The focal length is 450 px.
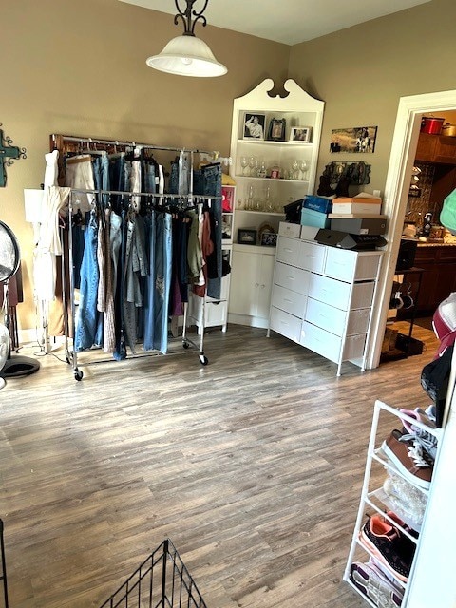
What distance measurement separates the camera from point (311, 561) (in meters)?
1.97

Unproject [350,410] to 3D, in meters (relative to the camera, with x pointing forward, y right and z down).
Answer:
(3.30, 0.89, 0.78)

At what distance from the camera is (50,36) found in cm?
356

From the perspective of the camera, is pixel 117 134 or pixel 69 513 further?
pixel 117 134

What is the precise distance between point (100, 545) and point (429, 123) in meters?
5.57

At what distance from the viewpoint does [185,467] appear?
2.53m

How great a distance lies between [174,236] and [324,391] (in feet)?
5.58

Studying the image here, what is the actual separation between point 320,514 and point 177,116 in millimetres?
3583

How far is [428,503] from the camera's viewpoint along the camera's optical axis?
1.41 metres

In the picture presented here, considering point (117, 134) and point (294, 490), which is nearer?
point (294, 490)

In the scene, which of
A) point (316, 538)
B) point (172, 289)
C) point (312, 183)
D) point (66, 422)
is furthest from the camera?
point (312, 183)

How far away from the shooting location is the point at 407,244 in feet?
13.2

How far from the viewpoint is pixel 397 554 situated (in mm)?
1678

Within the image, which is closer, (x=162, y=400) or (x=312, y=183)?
(x=162, y=400)

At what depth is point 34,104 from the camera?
362cm

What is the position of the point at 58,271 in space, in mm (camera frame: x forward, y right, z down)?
(3809, -1425, -275)

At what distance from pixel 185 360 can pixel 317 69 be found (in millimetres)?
3029

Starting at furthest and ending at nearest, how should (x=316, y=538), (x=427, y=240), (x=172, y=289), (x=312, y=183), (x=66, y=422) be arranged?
1. (x=427, y=240)
2. (x=312, y=183)
3. (x=172, y=289)
4. (x=66, y=422)
5. (x=316, y=538)

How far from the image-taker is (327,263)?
3.87 metres

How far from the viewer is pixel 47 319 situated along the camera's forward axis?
12.3 feet

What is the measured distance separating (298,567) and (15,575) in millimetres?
1153

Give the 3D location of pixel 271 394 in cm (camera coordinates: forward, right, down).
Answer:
(346, 33, 69)

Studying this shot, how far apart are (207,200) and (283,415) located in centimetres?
179
